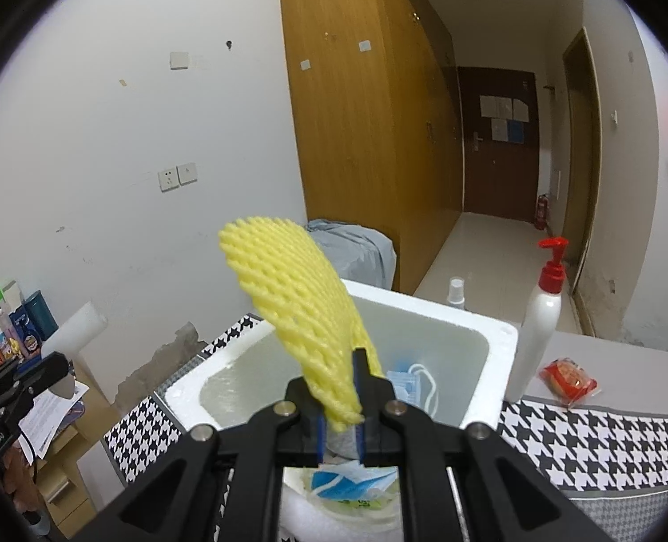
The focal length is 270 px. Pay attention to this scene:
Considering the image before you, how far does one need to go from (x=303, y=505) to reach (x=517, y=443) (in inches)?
10.49

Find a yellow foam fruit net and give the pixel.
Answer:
(299, 312)

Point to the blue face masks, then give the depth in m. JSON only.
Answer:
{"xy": [410, 381], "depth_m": 0.200}

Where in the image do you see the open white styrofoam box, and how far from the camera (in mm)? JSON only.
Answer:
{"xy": [494, 339], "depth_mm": 152}

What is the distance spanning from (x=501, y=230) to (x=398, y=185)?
2213mm

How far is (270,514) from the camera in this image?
1.57 inches

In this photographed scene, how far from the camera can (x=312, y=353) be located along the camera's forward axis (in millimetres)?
83

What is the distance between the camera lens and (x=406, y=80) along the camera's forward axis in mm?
1202

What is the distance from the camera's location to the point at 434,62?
166.1cm

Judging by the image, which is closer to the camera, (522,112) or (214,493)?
(214,493)

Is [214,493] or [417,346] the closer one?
[214,493]

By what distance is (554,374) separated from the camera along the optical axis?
250mm

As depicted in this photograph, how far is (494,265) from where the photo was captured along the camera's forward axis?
2067 mm

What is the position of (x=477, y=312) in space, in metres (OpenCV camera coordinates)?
(0.924, 0.259, 1.572)

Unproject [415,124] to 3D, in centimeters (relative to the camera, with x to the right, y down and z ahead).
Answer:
(47.4, -87.1, 139.3)

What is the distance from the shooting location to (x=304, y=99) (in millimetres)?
1297

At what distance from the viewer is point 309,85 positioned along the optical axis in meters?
1.239

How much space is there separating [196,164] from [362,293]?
3.543ft

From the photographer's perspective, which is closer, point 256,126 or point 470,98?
point 256,126

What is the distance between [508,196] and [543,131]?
1082mm
